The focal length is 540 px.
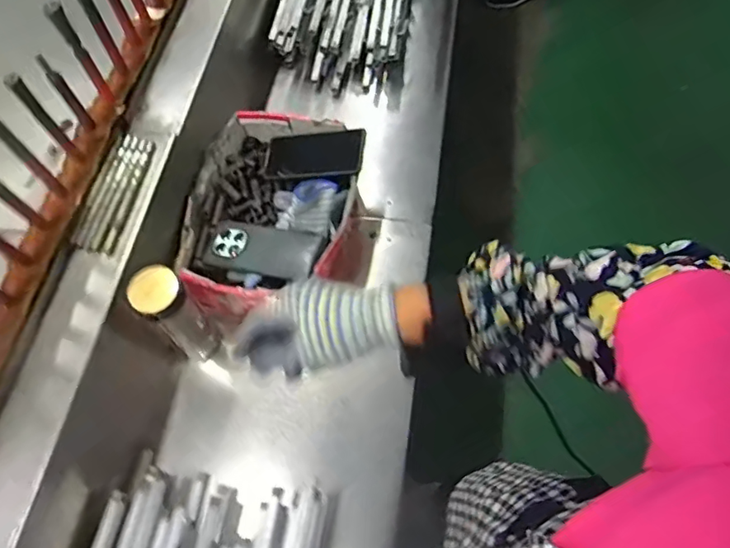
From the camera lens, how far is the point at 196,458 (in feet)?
2.432

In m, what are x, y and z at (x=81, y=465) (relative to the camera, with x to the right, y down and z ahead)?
(-0.337, 0.227, 0.644)

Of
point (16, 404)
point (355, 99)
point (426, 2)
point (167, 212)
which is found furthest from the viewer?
point (426, 2)

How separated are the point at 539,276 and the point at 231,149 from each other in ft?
2.045

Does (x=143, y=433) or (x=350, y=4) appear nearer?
(x=143, y=433)

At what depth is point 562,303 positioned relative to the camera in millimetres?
384

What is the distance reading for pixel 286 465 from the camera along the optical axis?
28.57 inches

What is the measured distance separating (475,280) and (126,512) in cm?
50.7

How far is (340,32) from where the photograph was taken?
1.005 meters

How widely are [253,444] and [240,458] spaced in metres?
0.025

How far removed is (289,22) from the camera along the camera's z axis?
0.985 meters

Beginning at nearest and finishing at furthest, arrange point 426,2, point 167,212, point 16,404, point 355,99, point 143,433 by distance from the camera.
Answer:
1. point 16,404
2. point 143,433
3. point 167,212
4. point 355,99
5. point 426,2

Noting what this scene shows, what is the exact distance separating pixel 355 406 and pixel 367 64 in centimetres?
63.4

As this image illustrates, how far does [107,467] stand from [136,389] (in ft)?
0.327

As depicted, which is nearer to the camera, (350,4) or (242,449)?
(242,449)

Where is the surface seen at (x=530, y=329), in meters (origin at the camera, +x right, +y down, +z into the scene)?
(0.122, 0.041, 0.398)

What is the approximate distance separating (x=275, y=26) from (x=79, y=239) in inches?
22.54

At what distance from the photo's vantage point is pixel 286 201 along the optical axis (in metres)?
0.762

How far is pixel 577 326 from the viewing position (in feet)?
1.254

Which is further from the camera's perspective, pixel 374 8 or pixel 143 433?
pixel 374 8

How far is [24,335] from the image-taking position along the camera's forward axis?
62.0 centimetres

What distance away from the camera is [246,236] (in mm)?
759

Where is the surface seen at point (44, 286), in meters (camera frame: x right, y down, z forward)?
(-0.380, 0.015, 0.642)
